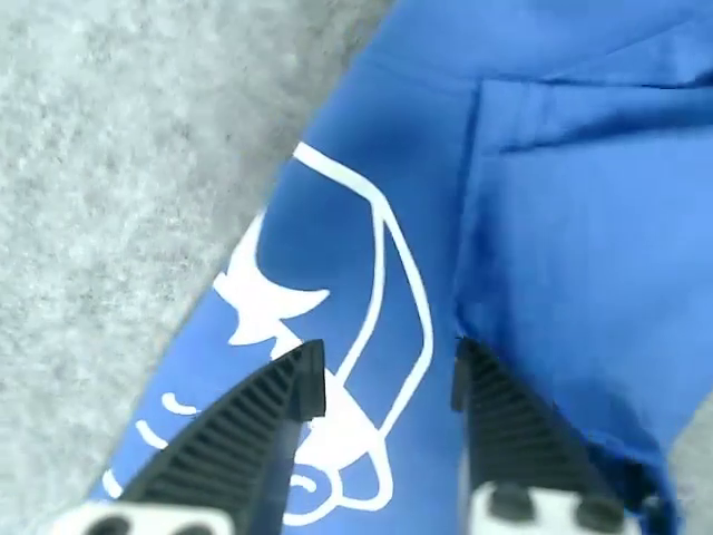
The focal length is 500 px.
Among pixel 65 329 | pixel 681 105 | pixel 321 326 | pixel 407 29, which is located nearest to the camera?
pixel 681 105

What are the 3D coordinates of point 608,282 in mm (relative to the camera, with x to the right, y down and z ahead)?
(63, 4, 125)

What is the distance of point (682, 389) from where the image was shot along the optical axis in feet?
0.427

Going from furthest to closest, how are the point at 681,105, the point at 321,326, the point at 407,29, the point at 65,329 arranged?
1. the point at 65,329
2. the point at 321,326
3. the point at 407,29
4. the point at 681,105

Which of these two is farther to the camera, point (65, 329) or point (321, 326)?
point (65, 329)

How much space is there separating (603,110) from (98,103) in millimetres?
158

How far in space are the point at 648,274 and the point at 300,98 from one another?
113mm

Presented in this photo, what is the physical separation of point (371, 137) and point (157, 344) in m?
0.105

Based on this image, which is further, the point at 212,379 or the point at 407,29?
the point at 212,379

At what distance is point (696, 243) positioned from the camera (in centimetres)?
11.9

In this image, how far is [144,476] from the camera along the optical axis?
84 millimetres

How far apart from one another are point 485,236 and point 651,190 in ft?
0.129

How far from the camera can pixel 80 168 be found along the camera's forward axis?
17.7 centimetres

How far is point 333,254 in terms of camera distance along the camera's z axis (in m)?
0.158

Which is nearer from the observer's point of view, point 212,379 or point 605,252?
point 605,252

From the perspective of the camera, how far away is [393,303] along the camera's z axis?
6.16 inches

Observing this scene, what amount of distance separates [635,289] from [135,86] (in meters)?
0.165

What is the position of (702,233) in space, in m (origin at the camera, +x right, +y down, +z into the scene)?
(0.082, -0.008, 0.119)

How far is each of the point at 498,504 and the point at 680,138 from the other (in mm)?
94

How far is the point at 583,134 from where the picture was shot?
0.125 metres

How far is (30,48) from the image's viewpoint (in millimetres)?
175

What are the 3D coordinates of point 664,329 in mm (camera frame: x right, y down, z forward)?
(77, 15, 126)

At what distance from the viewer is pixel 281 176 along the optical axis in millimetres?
159
